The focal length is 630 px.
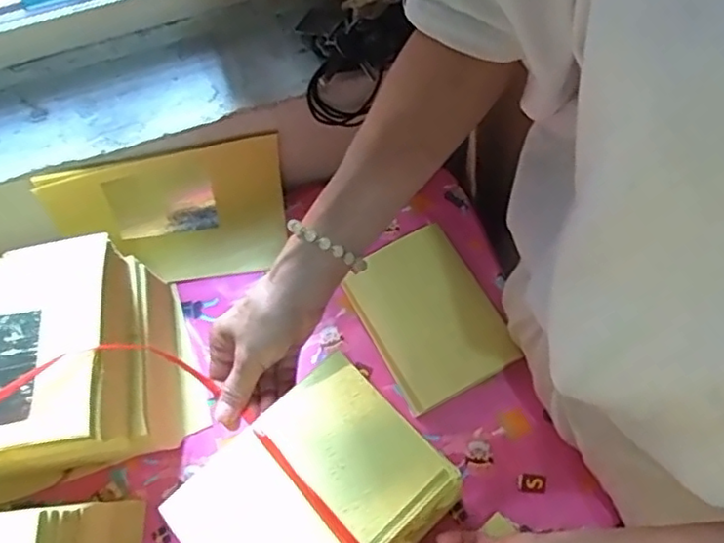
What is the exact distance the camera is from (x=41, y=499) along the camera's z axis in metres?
0.565

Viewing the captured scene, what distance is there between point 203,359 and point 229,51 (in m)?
0.301

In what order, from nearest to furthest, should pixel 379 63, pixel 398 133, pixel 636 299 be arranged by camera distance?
1. pixel 636 299
2. pixel 398 133
3. pixel 379 63

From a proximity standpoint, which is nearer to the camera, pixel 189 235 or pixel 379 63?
pixel 379 63

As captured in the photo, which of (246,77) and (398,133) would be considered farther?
(246,77)

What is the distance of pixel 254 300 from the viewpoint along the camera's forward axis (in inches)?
17.46

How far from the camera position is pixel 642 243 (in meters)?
0.263

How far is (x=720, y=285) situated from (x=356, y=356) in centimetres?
41.3

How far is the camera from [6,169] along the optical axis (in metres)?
0.570

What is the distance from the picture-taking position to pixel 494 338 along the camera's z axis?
1.971 ft

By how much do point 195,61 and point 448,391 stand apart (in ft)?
1.286

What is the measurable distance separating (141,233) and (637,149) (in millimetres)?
522

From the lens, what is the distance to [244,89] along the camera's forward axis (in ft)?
1.921

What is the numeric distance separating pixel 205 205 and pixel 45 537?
1.101ft

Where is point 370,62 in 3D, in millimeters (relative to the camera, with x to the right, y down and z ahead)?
(8, -193, 584)

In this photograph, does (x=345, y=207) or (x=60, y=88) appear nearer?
(x=345, y=207)

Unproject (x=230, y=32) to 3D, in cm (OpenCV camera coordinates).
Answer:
(-12.7, -23.1, 61.5)

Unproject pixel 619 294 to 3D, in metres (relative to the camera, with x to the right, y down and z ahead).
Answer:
(0.120, 0.011, 0.295)

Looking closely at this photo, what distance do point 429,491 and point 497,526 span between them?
147 millimetres

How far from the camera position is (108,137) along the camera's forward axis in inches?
22.87

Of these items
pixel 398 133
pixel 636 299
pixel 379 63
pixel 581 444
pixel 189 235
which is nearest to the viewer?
pixel 636 299

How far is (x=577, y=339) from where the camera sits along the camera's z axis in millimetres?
349

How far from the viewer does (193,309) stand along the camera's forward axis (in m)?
0.640
